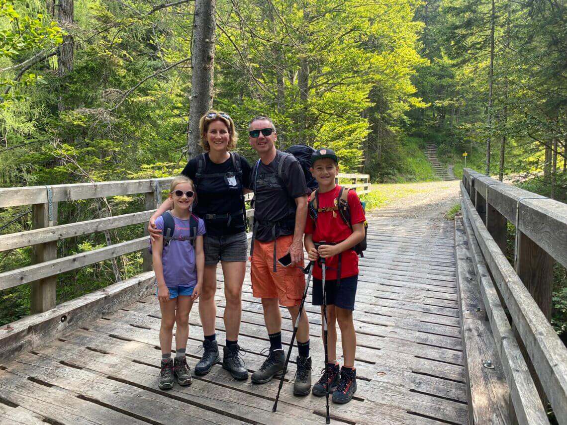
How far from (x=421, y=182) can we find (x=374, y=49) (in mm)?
13577

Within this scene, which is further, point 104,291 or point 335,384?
point 104,291

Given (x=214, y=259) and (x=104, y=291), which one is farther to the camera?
(x=104, y=291)

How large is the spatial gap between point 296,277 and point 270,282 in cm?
25

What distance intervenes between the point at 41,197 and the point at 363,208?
2863 millimetres

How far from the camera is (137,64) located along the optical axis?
11.4 metres

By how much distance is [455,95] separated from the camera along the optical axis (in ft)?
120

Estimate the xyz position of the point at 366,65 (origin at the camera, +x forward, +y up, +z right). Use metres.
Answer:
(14.41, 5.26, 2.98)

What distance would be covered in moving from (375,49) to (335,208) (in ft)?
65.9

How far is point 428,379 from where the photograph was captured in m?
3.20

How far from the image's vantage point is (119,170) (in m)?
10.1

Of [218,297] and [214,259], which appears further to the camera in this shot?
[218,297]

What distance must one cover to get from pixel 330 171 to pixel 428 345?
208 centimetres

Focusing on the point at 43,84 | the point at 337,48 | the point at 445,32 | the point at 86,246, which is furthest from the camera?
the point at 445,32

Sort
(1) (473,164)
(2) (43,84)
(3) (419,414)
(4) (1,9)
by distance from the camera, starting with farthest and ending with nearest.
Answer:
(1) (473,164), (2) (43,84), (4) (1,9), (3) (419,414)

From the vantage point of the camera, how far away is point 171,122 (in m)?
14.3

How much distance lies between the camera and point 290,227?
3100 mm

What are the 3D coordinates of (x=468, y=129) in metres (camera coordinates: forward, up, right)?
(14.28, 2.94, 6.54)

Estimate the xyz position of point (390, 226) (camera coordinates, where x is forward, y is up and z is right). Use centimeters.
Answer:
(1102, -39, 293)

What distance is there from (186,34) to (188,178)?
603 cm

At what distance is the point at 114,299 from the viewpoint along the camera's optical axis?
14.9 ft

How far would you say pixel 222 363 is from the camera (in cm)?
345

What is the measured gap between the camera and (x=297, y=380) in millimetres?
3047
